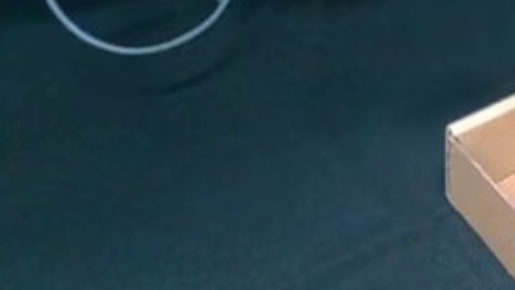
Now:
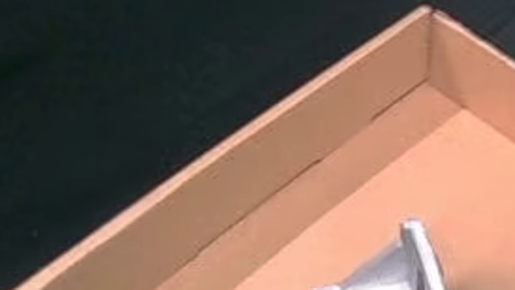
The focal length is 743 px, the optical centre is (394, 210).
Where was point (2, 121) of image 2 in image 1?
[411, 15]
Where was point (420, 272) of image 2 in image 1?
out of view
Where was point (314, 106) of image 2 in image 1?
out of view
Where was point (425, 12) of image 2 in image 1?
out of view
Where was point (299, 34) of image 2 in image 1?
out of view
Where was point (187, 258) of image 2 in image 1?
out of view
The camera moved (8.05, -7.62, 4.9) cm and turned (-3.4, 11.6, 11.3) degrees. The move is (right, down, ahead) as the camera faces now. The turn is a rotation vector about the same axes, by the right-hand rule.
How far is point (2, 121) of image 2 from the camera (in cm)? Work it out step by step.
In image 1: (411, 15)
Lens distortion: small
With the camera's turn undone = (411, 15) rotated by (3.4, -11.6, -11.3) degrees = (214, -22)
Shift in x = 214 - 2 = 212 px
Pixels from centre = 214 - 394 = -180 px
Depth = (focal length * move right - pixels from centre * move ahead) / shift = (743 * 8.05 - (-180) * 4.9) / 212 = (5981.15 - (-882)) / 212 = 6863.15 / 212 = 32.4 cm
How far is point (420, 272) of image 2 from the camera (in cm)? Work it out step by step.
In image 1: out of view, so can't triangulate
Depth ~ 23.8 cm
